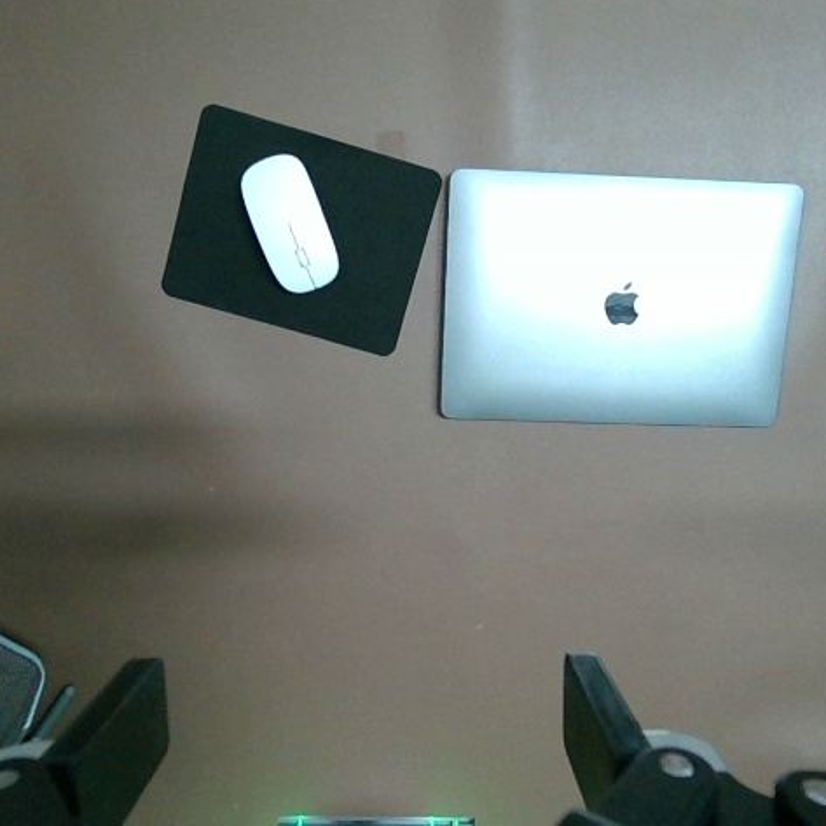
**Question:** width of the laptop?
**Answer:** 8.3 inches.

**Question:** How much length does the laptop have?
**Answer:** 11.9 inches.

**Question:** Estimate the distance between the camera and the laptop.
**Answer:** 23.1 inches.

